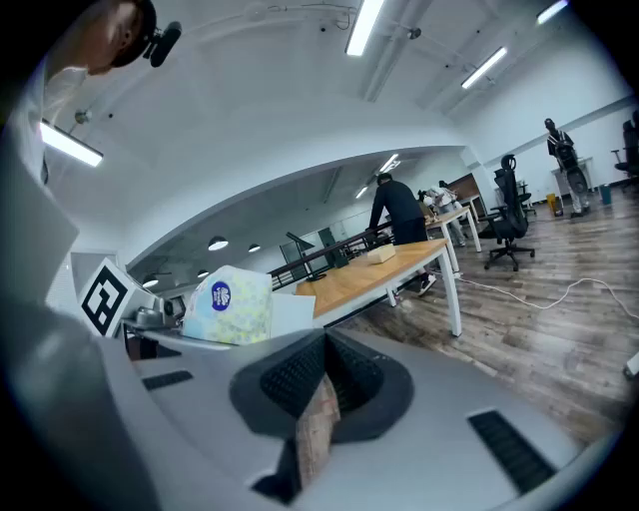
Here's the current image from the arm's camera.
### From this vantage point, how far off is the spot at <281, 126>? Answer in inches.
That's 74.2 inches.

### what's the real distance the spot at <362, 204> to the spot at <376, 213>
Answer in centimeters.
Roughly 578.4 centimeters in a straight line.

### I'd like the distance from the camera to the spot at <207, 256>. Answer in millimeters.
Depth: 5989 millimeters.

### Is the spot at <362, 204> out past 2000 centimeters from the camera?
no

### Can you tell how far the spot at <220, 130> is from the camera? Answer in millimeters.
About 1707 millimeters.

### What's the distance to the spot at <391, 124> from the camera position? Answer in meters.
I'd estimate 2.191 meters.

